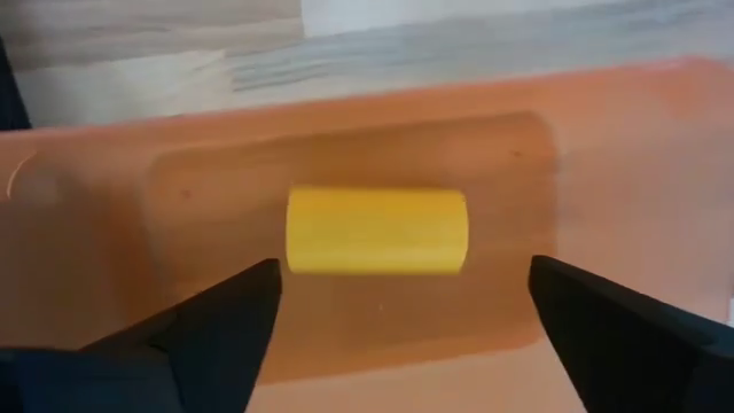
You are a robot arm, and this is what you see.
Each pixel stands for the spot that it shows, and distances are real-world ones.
Measured point to point, the point at 369,285 and the point at 228,374 are 3.6 inches apart.
Measured from the camera, the point at 359,82 is 5.7 inches away.
The point at 369,285 sits 6.4 inches from the camera.
